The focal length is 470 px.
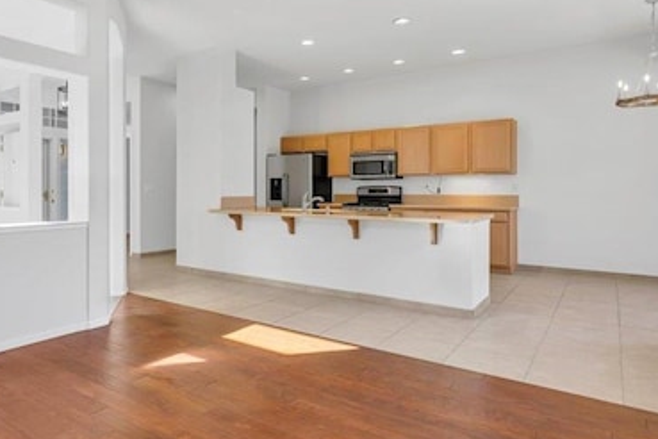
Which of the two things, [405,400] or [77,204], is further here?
[77,204]

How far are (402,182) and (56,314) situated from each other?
19.0 feet

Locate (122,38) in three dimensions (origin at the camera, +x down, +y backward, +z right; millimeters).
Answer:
(-1907, -4439, -2178)

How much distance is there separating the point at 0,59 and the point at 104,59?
874 millimetres

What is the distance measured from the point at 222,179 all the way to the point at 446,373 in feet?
12.6

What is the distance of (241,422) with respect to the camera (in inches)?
96.4

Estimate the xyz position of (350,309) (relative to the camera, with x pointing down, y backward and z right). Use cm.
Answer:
(87, -482, 15)

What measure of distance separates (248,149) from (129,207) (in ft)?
9.39

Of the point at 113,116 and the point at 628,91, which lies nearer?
the point at 113,116

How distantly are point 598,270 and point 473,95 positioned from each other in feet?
9.37

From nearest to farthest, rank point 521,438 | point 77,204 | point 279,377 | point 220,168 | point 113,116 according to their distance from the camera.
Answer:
point 521,438, point 279,377, point 77,204, point 113,116, point 220,168

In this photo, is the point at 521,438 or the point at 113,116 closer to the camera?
the point at 521,438

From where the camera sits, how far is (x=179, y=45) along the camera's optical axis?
225 inches

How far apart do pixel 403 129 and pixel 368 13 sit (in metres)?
2.86

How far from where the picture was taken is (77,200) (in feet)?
12.0

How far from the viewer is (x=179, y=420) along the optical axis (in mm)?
2404

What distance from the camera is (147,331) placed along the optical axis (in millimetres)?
3771

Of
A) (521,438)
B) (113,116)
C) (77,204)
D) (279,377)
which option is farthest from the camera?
(113,116)

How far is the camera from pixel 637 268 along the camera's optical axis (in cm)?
687

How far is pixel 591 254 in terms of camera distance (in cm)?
704

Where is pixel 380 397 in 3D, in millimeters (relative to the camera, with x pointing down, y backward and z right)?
(1015, -2901, 257)

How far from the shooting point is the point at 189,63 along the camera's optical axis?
6.19 metres

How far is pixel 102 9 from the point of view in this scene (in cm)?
353
